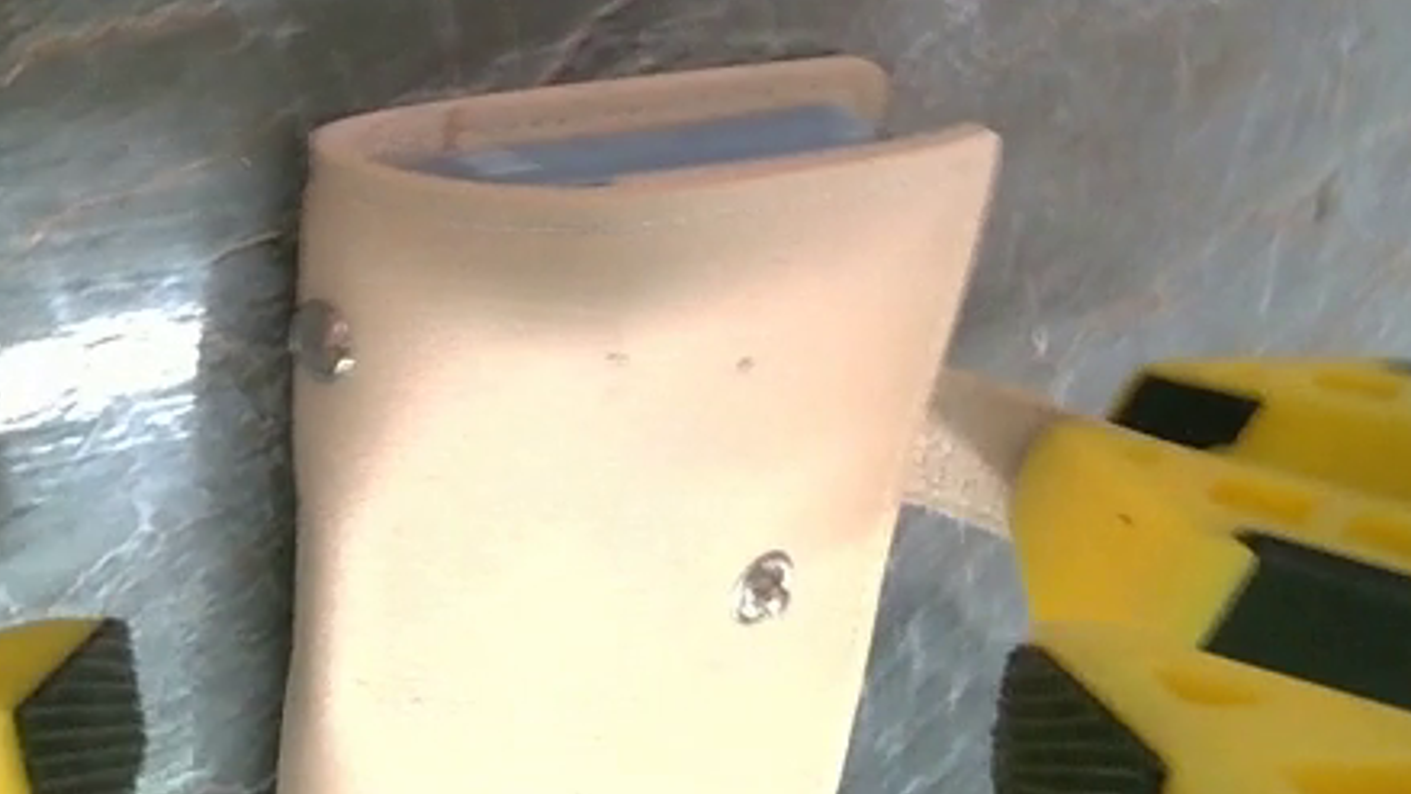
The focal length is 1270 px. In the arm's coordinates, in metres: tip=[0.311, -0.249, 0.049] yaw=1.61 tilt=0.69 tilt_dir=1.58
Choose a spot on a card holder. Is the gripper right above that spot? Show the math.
Card holder: pixel (599, 503)
Going straight down, the gripper lands at: (405, 529)
Error right in the picture ≈ 0.019 m
Error up in the picture ≈ -0.005 m, after correcting for the viewing angle (in raw pixels, the point is above the landing spot)
Picture right, in the arm's axes = (cos(yaw), sin(yaw)) = (cos(1.61), sin(1.61)) = (-0.039, 0.999)
Picture up, in the arm's axes = (-sin(yaw), cos(yaw)) = (-0.999, -0.039)
Move = error right × picture right + error up × picture up = 0.019 × (-0.039, 0.999) + (-0.005) × (-0.999, -0.039) = (0.004, 0.019) m
New position = tip + move = (0.311, -0.249) + (0.004, 0.019) = (0.315, -0.230) m
Length of the move = √(0.004² + 0.019²) = 0.019 m
Lined up (within 0.02 m)? 0.019 < 0.02, so yes
